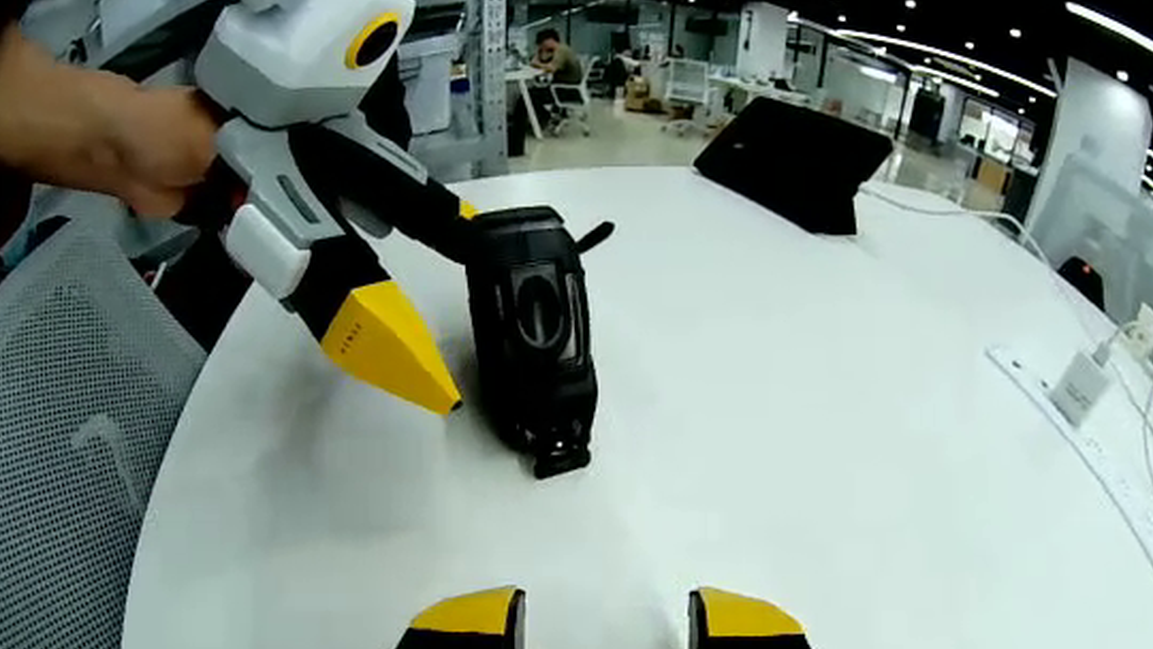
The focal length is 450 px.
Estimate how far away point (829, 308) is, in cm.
30.4
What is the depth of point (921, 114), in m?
3.96
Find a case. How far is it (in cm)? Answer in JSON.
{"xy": [534, 327], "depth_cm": 16.2}
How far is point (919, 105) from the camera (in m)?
3.95
